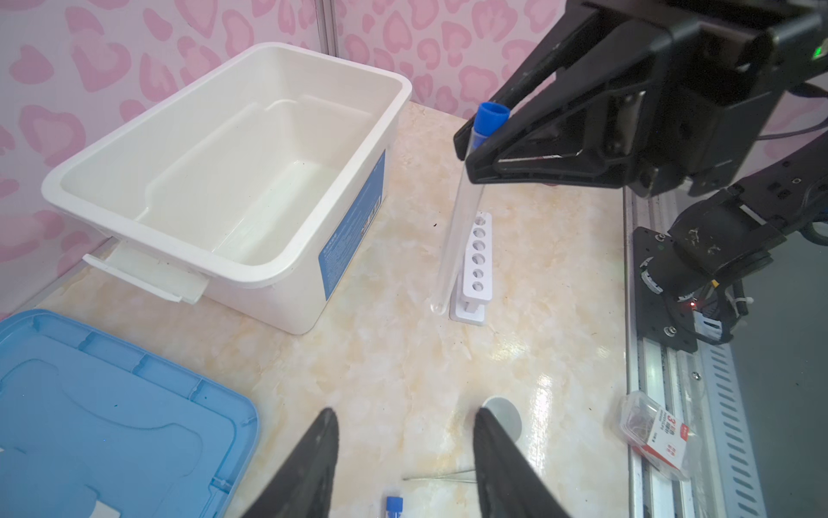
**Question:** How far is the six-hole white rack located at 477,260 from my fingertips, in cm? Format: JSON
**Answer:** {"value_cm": 31.9}

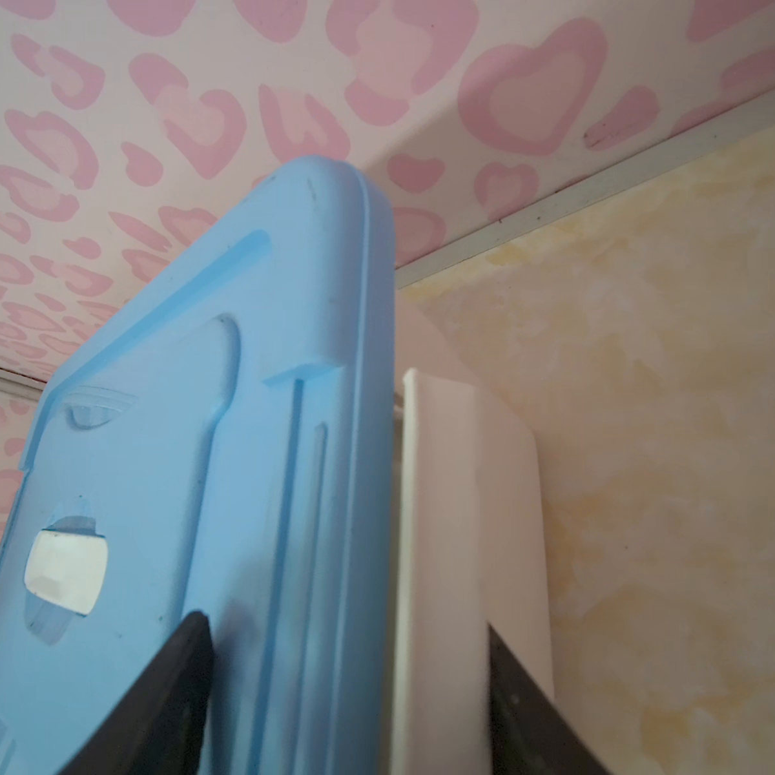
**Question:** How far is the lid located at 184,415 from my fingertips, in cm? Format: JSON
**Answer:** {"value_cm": 7.6}

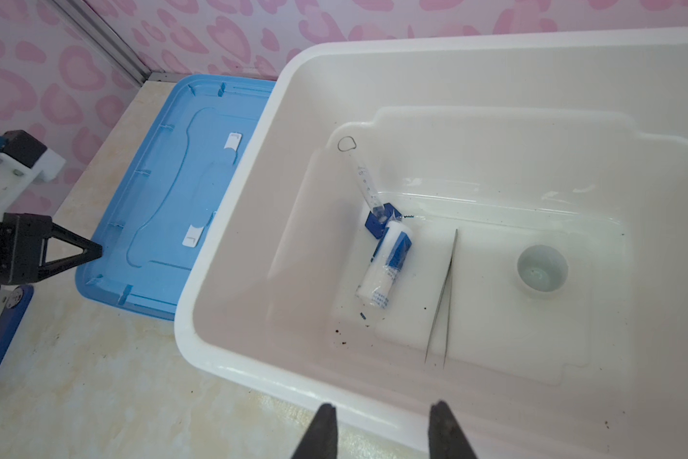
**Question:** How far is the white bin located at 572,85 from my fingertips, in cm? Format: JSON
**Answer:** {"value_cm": 23.5}

